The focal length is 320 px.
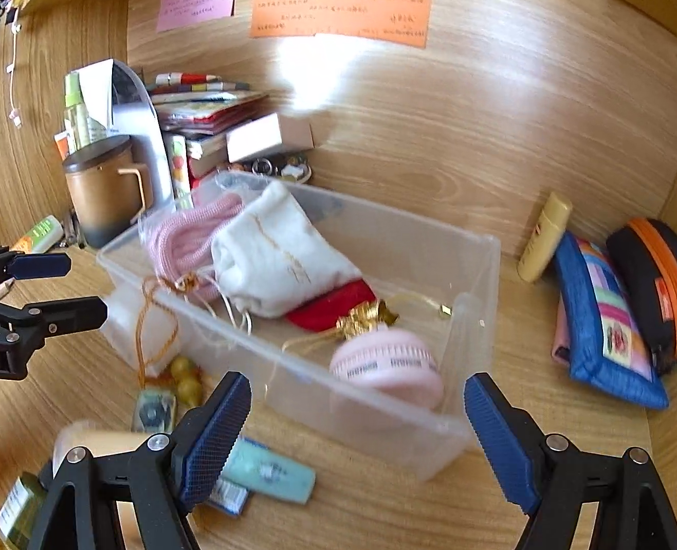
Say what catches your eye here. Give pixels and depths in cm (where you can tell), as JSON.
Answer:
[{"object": "teal tube", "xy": [269, 473], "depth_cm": 13.8}, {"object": "pink round case", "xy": [387, 365], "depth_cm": 14.2}, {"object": "white drawstring pouch", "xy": [278, 261], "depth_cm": 21.9}, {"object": "clear plastic bin", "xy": [484, 282]}, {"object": "yellow tube", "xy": [546, 237], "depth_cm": 26.9}, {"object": "red pouch", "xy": [330, 308], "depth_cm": 22.9}]

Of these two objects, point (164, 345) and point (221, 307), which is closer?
point (164, 345)

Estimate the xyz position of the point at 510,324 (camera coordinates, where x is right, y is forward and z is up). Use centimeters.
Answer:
(15.9, 26.1, -4.4)

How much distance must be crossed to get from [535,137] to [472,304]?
19.6cm

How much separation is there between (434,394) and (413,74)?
0.301 m

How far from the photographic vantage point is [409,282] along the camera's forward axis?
27.5cm

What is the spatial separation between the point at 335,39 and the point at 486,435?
14.50 inches

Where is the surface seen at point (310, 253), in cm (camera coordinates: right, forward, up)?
(-2.0, 23.0, 1.6)

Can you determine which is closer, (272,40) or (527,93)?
(527,93)

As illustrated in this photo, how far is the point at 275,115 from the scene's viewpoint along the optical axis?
0.941 ft

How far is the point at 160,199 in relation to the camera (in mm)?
332

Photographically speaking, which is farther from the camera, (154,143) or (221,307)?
(154,143)

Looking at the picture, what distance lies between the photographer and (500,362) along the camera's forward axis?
0.226m

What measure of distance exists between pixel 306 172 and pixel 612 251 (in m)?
0.342

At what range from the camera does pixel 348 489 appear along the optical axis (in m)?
0.151

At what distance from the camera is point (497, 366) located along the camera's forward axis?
223 millimetres

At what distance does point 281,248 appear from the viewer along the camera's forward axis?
0.744ft

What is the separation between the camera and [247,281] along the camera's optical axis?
0.682ft
